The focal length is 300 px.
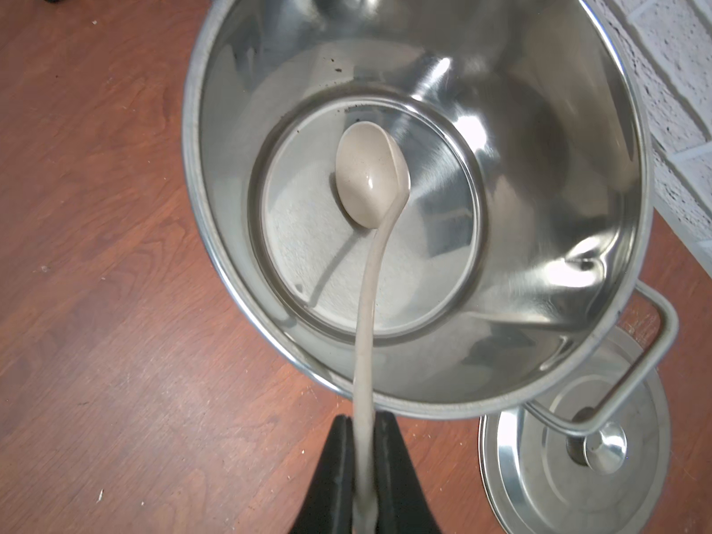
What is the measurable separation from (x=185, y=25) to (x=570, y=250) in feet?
1.301

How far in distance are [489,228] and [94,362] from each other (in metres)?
0.393

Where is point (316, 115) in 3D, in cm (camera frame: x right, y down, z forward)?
(-4.0, -14.4, 30.5)

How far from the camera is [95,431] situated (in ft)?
0.878

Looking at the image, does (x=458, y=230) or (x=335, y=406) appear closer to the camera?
(x=335, y=406)

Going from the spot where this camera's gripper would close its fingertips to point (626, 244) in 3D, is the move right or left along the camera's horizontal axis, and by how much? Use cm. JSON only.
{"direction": "right", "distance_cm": 16.1}

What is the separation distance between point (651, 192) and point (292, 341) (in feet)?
0.725

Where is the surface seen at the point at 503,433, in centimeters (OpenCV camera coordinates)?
(16.1, 16.9, 32.3)

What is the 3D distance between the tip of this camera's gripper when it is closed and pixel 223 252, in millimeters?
90

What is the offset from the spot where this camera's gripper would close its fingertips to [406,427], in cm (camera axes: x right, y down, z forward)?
(4.9, 10.7, 21.8)

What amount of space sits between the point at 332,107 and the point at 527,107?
0.594 feet

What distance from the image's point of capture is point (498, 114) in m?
0.265

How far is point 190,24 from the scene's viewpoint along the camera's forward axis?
0.297 meters

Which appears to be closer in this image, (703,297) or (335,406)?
(335,406)

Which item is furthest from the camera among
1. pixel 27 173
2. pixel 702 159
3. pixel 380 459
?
pixel 702 159

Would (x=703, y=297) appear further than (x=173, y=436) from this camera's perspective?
Yes

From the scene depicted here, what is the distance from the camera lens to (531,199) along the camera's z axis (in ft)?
0.856

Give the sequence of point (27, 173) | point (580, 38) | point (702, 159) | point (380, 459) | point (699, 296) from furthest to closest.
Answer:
1. point (699, 296)
2. point (702, 159)
3. point (27, 173)
4. point (580, 38)
5. point (380, 459)

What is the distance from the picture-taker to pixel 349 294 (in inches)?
11.95

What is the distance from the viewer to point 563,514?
0.325 meters

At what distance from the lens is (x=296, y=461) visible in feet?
0.965

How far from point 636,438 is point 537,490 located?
141mm

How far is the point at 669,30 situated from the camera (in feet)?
0.948

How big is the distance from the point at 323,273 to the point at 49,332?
0.236 m

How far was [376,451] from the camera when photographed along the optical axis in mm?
80

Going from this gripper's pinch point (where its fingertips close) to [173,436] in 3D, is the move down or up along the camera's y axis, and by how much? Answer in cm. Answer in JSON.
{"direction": "down", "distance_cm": 9.3}

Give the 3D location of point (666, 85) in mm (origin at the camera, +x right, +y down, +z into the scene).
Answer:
(351, -191, 322)
